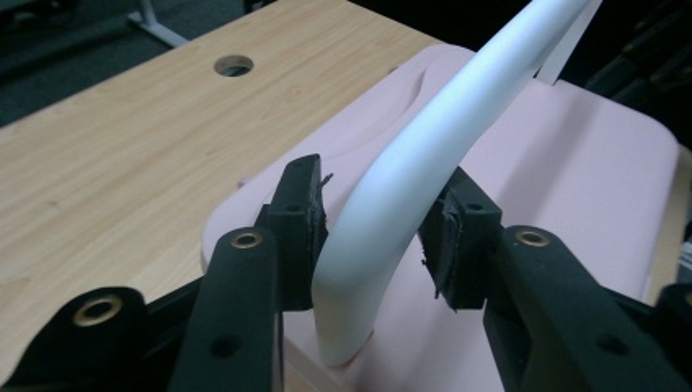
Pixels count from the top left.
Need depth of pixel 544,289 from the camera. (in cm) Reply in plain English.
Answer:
The estimated depth of pixel 544,289 from the camera is 6.1 centimeters.
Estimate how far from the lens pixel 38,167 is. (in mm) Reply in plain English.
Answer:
The estimated depth of pixel 38,167 from the camera is 332 millimeters.
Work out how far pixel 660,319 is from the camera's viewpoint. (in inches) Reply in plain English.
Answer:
The estimated depth of pixel 660,319 from the camera is 2.5 inches.
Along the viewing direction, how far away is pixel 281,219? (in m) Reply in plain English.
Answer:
Relative to the camera, pixel 281,219 sits at a depth of 0.081 meters.
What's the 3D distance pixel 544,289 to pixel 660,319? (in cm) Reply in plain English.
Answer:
The real-world distance between pixel 544,289 and pixel 660,319 is approximately 2.3 centimeters.
